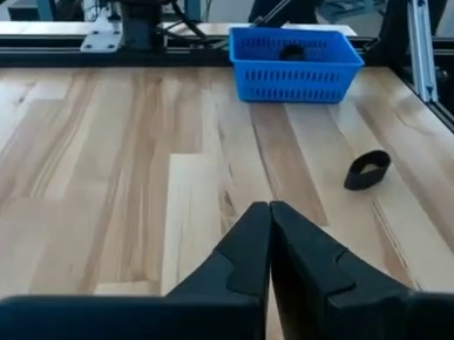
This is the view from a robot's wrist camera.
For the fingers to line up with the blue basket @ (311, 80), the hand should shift 7.4 centimetres right.
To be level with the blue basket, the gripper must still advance 34.6 centimetres.
